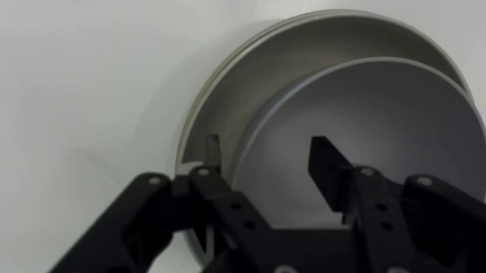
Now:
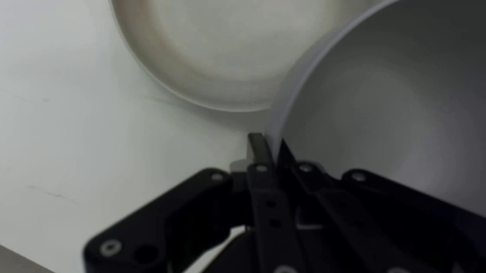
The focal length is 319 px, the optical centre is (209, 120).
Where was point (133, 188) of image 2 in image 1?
out of view
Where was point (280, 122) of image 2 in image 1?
moved
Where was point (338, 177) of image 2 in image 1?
on the gripper
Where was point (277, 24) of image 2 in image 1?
hidden
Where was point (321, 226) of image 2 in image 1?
on the gripper
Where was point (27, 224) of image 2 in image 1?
out of view
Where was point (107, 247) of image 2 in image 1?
on the gripper
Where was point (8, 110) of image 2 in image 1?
out of view
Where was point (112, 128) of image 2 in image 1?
out of view
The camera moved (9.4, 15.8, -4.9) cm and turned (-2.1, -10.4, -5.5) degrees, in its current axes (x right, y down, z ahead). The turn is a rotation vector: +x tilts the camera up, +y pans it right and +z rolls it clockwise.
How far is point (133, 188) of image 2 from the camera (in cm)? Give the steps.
Match in image 1: out of view, so can't triangulate
Depth ≈ 37.0 cm
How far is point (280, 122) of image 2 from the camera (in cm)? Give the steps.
Match in image 1: it moved, so can't triangulate
Depth ≈ 14.5 cm
